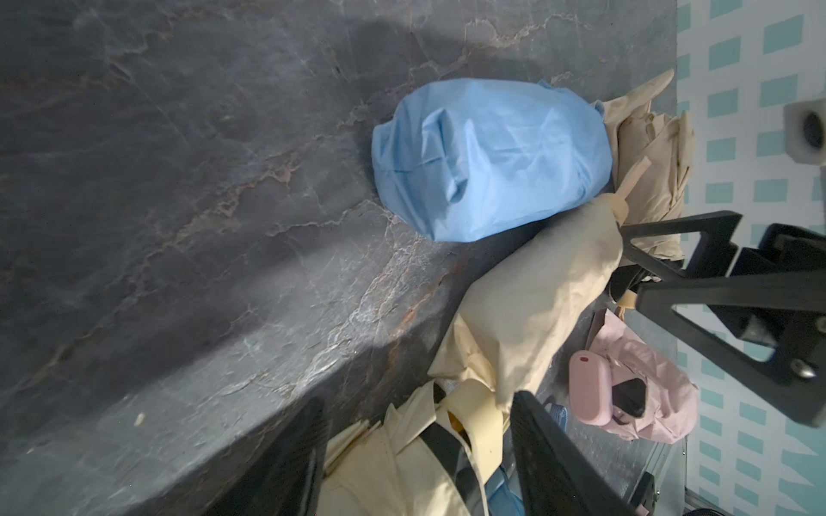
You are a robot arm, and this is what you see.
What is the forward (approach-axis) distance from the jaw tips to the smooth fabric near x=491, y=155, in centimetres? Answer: 5.3 centimetres
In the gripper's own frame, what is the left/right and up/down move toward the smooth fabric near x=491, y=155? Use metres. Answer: 0.029 metres right, 0.069 metres up
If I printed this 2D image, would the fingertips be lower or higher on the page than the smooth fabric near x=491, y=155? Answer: lower
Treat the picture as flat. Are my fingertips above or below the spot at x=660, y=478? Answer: above
